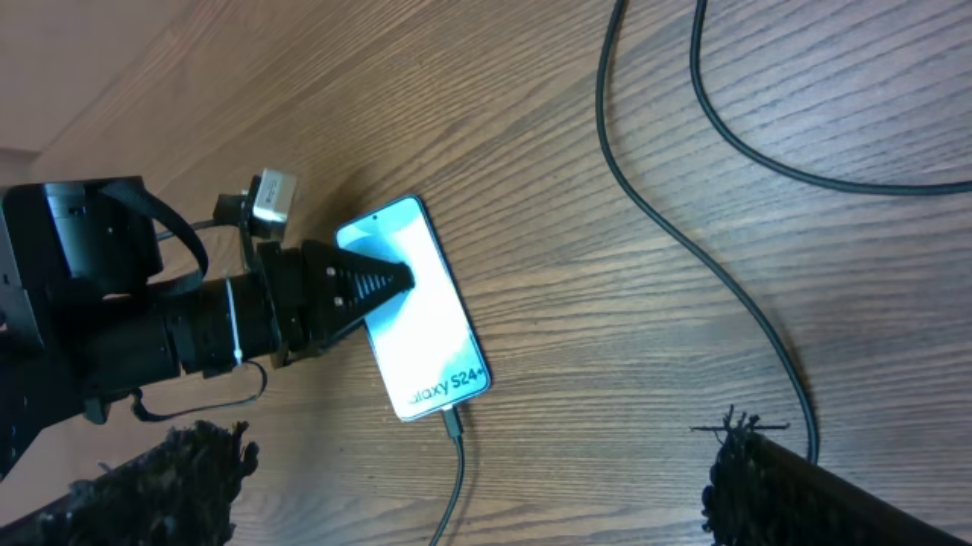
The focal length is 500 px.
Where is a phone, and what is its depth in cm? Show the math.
Position in the image: (430, 358)
Opposite edges: (371, 213), (447, 406)
Size in pixels = sqrt((447 - 371)^2 + (406 - 213)^2) = 207 px
Actual size ≈ 16.1 cm
Distance from the camera = focal length * actual size / size in pixels = 500 * 16.1 / 207 = 38.9 cm
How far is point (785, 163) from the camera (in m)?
0.258
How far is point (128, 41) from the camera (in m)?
0.579
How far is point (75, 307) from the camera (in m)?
0.268
